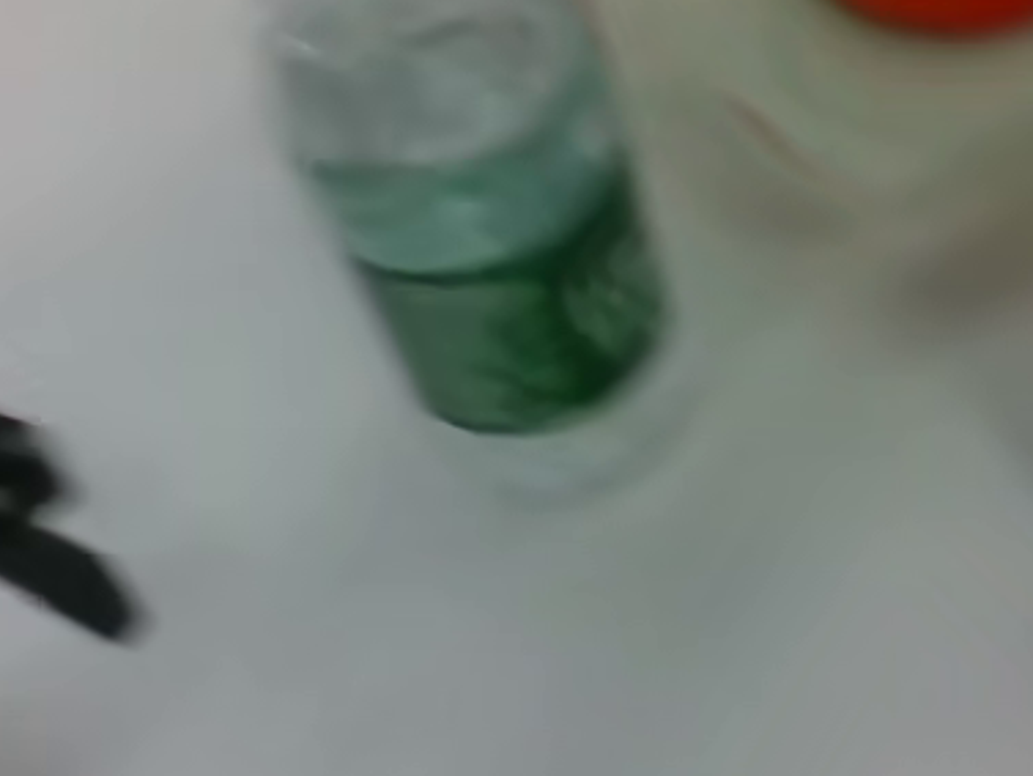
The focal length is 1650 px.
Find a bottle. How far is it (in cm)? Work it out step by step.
Position in the image: (447, 111)
Edges: (305, 175), (615, 94)
Span in the image = √((615 − 305)² + (175 − 94)²) = 320 px
Real span ≈ 5.7 cm
Distance = focal length × real span / span in the image = 1650 × 5.7 / 320 = 29.4 cm
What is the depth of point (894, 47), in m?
0.402
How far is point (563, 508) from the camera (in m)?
0.357
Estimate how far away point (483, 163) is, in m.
0.282
